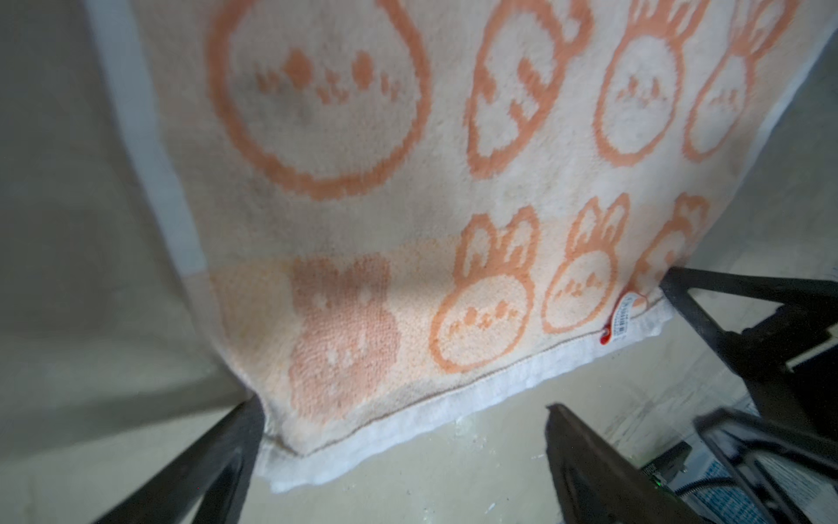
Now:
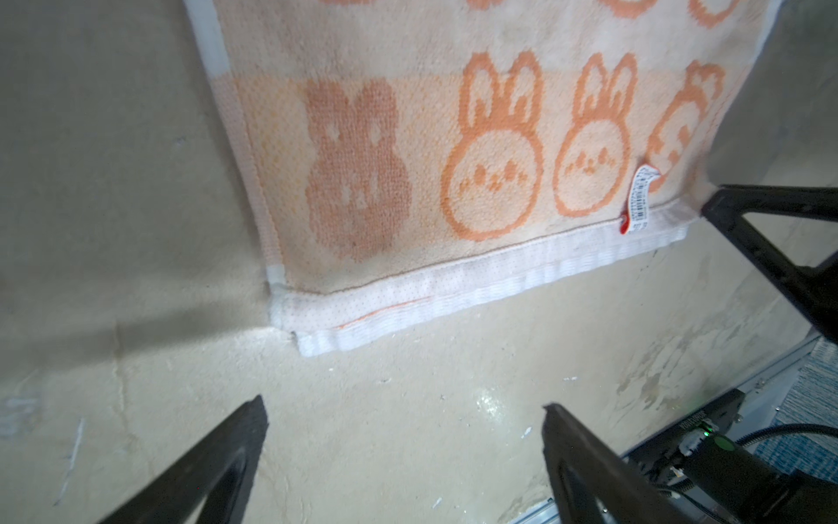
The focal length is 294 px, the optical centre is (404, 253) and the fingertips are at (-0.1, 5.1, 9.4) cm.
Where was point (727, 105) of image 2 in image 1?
[710, 226]
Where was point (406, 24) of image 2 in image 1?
[405, 202]
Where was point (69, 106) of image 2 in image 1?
out of view
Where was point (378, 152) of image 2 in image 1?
[367, 311]
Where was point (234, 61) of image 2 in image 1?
[211, 257]
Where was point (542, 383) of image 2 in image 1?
[509, 464]
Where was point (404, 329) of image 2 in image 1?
[381, 451]
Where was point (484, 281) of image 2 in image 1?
[468, 408]
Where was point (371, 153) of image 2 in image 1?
[360, 313]
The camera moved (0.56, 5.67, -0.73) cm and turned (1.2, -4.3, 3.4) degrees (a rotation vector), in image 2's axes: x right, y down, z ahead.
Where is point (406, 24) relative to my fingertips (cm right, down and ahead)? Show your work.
Same point in image 1: (405, 202)
Lens distortion: small
With the camera's turn undone = (405, 202) rotated by (-1.2, 4.3, -3.4) degrees = (424, 208)
Parallax in y = 208 − 24 = 184 px
Pixels from centre = 208 − 253 = -45 px
Depth = (focal length × move down − pixels from centre × move ahead) / parallax = (294 × 5.67 − (-45) × (-0.73)) / 184 = (1666.98 − 32.85) / 184 = 1634.13 / 184 = 8.9 cm
Right of the camera ≈ 0.1 cm
Down from the camera ≈ -6.5 cm
From the fingertips = (right, down, depth) − fingertips = (0.1, -6.5, 8.9) − (-0.1, 5.1, 9.4) = (0.2, -11.6, -0.5) cm
Would the fingertips close on that exact spot? no
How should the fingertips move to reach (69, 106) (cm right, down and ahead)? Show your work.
Same point in image 1: out of view, so can't triangulate
Depth by eye ≈ 7.8 cm
Right of the camera ≈ -8.9 cm
Down from the camera ≈ -3.7 cm
From the fingertips = (right, down, depth) − fingertips = (-8.9, -3.7, 7.8) − (-0.1, 5.1, 9.4) = (-8.8, -8.8, -1.6) cm
Would the fingertips close on that exact spot? no
